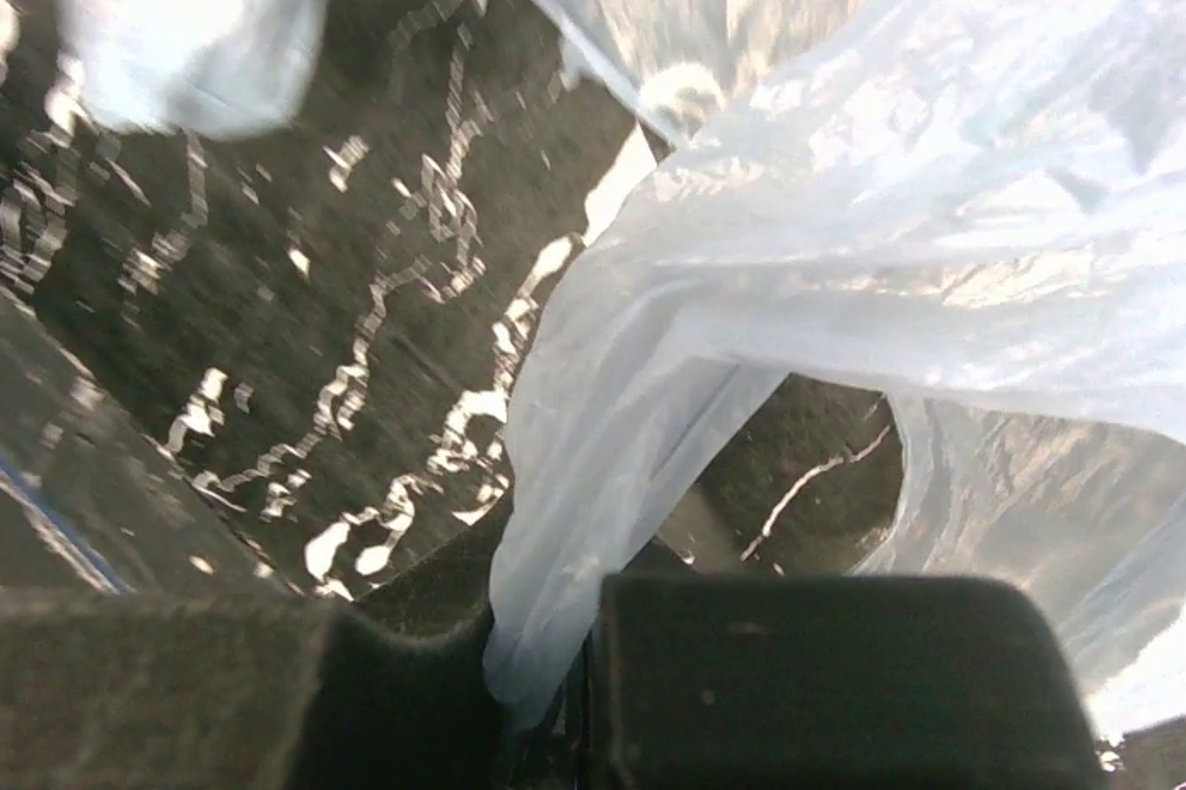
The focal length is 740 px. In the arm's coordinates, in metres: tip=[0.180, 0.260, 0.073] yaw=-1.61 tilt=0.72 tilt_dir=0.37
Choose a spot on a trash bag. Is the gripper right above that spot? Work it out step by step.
Trash bag: at (191, 43)
Spot straight below the gripper: (638, 406)
Gap right in the image: about -0.138 m
Gap up in the image: about 0.103 m
Image right, in the arm's axes = (cos(yaw), sin(yaw)) = (cos(-1.61), sin(-1.61)) = (-0.039, -0.999)
Image up, in the arm's axes = (-sin(yaw), cos(yaw)) = (0.999, -0.039)
Move = gap right * image right + gap up * image up = -0.138 * (-0.039, -0.999) + 0.103 * (0.999, -0.039) = (0.108, 0.134) m
New position = tip + move = (0.180, 0.260) + (0.108, 0.134) = (0.288, 0.394) m
Length of the move = sqrt(0.108^2 + 0.134^2) = 0.172 m
Lined up (within 0.02 m)? 0.172 >= 0.02, so no
